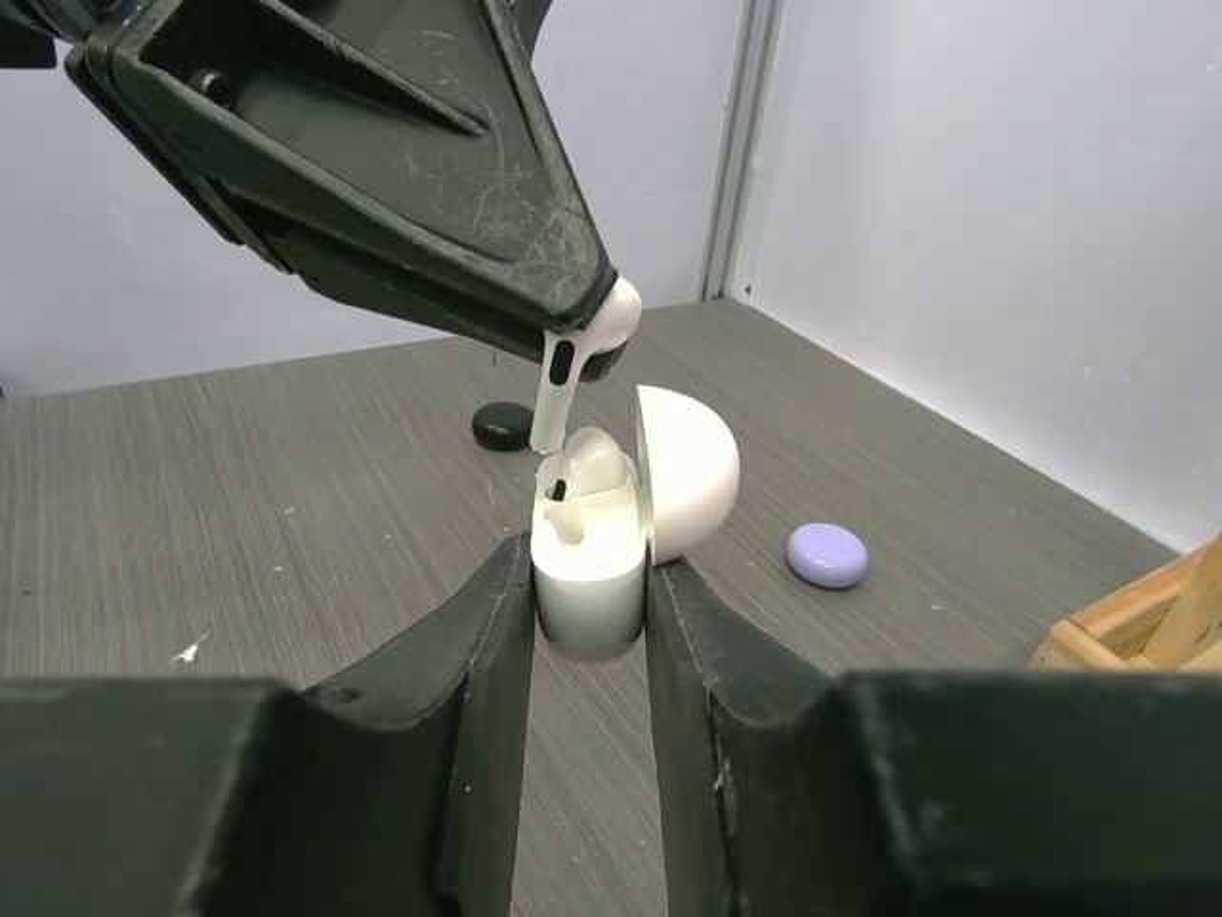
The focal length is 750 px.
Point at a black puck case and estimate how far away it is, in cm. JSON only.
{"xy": [505, 425], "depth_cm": 54.8}
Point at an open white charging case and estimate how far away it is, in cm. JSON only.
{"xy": [590, 562], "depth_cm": 12.6}
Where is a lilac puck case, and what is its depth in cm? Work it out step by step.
Position in the image: (825, 556)
Edges: (787, 555), (867, 555)
Apparent size = 867 − 787 = 80 px
True size ≈ 4.8 cm
Depth = focal length × true size ÷ apparent size = 750 × 4.8 ÷ 80 = 45.0 cm
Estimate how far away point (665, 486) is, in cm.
12.4
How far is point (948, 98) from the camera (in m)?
0.63
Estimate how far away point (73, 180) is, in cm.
55.5
